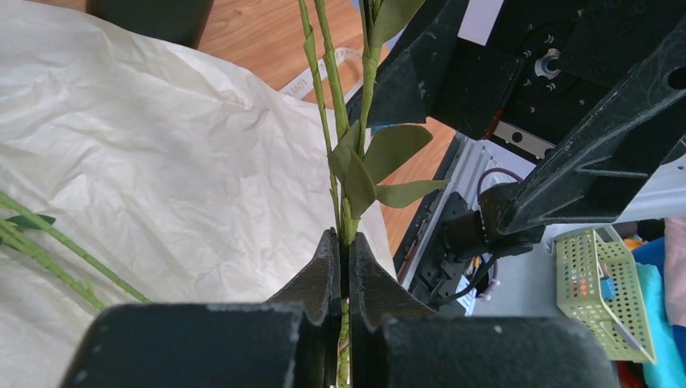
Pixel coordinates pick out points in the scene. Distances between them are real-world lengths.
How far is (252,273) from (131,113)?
7.28 inches

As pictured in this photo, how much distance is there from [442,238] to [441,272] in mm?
54

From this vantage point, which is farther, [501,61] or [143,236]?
[143,236]

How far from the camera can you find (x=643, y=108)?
0.403 feet

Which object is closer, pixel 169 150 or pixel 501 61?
pixel 501 61

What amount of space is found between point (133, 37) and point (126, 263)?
0.201 m

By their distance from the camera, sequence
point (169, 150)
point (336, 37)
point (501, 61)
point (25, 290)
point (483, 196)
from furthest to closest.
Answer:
point (336, 37) → point (483, 196) → point (169, 150) → point (25, 290) → point (501, 61)

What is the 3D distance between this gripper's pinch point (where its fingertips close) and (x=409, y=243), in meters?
0.357

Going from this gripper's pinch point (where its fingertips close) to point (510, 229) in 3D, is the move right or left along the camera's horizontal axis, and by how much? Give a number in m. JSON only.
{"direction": "right", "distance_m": 0.060}

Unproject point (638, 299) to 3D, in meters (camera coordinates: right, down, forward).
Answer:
(0.640, 0.226, 0.764)

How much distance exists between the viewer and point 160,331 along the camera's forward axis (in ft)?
0.107

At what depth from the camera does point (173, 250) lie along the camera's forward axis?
0.296 meters

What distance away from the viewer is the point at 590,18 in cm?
15.5

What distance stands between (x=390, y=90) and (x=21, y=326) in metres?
0.272

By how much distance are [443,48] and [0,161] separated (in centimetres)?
31.0

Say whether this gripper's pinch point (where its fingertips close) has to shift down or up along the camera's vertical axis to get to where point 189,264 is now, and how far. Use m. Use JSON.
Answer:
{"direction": "down", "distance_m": 0.040}

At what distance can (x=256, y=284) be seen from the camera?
1.084 feet

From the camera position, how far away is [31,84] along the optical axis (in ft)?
0.899

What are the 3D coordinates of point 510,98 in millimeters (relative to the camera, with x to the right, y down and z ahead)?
(93, -57, 200)

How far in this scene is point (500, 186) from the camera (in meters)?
0.458

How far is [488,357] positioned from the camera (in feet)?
0.104

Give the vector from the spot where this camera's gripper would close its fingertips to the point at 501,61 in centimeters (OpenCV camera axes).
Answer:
(8.3, -9.0, 3.7)

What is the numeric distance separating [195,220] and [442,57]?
24.7cm

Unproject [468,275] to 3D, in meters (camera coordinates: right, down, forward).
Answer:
(0.186, 0.121, 0.543)

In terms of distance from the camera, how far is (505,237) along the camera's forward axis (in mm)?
447

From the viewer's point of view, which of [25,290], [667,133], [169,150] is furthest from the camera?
[169,150]

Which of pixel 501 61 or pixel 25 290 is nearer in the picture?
pixel 501 61
